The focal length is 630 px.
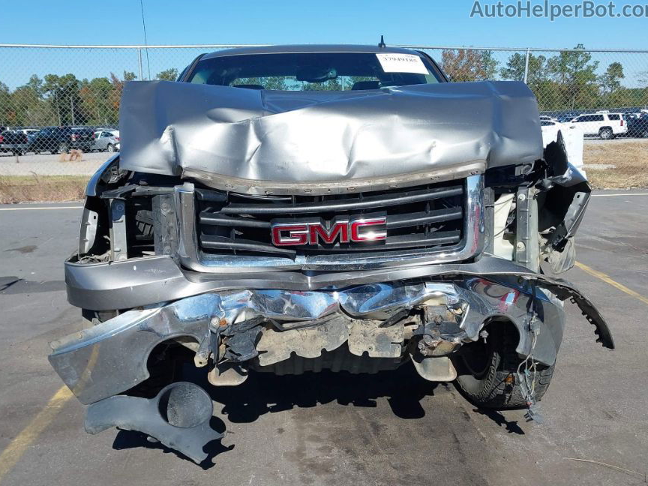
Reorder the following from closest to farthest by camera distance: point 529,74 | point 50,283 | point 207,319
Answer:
point 207,319 < point 50,283 < point 529,74

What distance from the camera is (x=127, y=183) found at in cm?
296

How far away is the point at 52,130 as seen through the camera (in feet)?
41.6

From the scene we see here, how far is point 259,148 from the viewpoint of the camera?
269 cm

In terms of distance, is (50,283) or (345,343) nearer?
(345,343)

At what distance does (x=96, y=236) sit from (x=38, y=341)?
2.13 m

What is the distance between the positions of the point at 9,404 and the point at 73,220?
20.9ft

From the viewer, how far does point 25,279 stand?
647 cm

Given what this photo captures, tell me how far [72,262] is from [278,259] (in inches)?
38.4

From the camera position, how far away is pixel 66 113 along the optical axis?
12.2 meters

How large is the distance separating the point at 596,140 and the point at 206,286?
2469 cm

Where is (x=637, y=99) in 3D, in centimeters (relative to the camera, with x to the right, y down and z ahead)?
(686, -314, 1419)

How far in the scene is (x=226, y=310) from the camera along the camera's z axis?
2607 millimetres

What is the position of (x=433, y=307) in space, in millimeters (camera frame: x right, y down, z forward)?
(469, 274, 2720)

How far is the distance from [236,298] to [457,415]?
5.62 ft

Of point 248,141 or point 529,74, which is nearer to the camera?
point 248,141

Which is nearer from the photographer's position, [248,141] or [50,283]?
[248,141]

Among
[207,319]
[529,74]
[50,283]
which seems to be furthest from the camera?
[529,74]

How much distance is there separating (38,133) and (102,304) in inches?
451

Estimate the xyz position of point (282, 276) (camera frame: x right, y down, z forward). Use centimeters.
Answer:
(-18, 15, 276)

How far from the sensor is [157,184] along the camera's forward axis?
110 inches

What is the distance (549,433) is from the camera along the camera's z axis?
3445 mm

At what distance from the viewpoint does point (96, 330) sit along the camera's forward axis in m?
2.71
